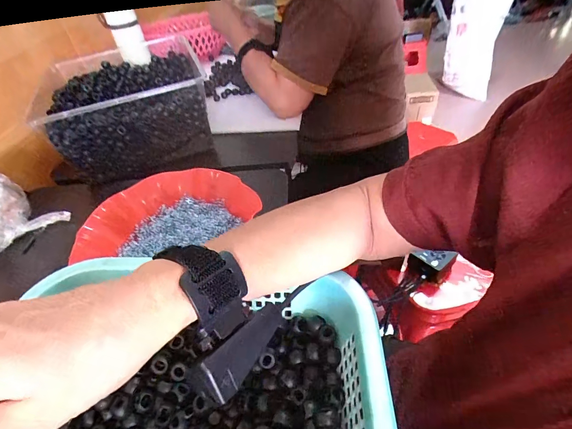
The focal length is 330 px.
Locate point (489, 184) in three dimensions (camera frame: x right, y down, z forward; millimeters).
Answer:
(137, -20, 221)

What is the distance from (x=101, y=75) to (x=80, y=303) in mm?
658

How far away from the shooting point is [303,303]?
0.32 m

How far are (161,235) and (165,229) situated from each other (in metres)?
0.01

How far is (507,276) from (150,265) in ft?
0.79

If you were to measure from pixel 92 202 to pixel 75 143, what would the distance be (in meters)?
0.10

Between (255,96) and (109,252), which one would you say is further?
(255,96)

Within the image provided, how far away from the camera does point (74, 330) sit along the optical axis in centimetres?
15.3

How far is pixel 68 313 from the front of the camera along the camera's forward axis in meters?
0.16

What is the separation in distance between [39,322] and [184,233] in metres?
0.29

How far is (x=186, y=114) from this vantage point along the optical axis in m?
0.58

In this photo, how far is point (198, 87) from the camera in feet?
1.79

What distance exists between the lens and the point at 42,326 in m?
0.15

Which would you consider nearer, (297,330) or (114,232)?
(297,330)

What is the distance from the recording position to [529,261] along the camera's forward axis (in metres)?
0.21

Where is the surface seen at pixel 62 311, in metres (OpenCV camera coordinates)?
(-0.109, 0.047, 0.160)

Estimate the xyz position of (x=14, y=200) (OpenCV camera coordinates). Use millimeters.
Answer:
(-429, -23, 517)

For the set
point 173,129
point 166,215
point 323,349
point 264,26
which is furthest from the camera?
point 264,26

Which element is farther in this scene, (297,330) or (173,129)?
(173,129)

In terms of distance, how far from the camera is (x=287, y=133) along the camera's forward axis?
2.236ft

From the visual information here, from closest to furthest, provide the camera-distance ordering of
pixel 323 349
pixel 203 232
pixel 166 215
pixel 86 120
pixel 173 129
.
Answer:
1. pixel 323 349
2. pixel 203 232
3. pixel 166 215
4. pixel 86 120
5. pixel 173 129

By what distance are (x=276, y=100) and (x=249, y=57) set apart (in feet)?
0.41

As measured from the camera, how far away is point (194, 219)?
453mm
